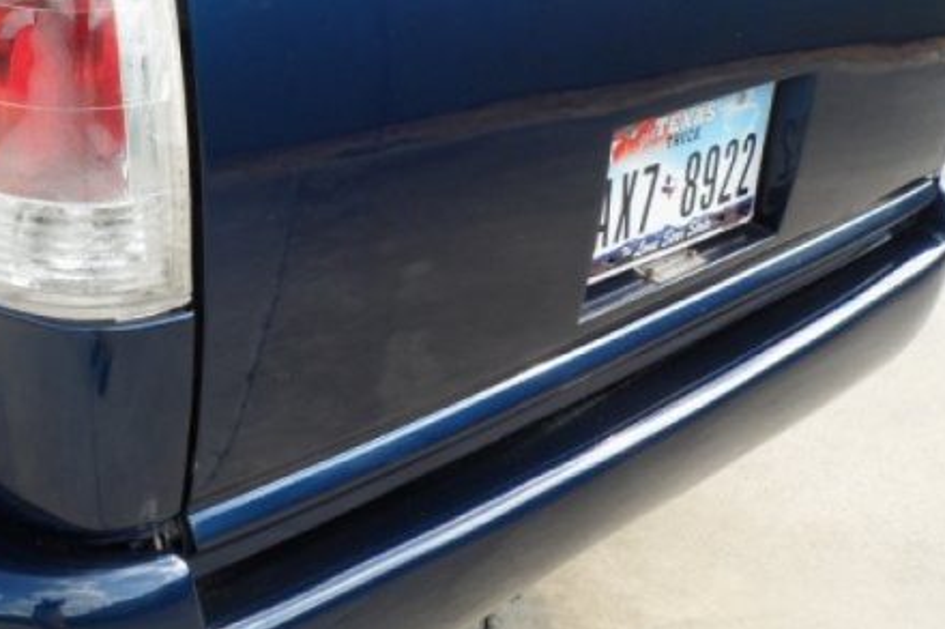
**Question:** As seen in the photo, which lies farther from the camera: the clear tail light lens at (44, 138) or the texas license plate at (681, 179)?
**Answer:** texas license plate

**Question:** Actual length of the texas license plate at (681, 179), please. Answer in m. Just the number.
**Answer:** 0.31

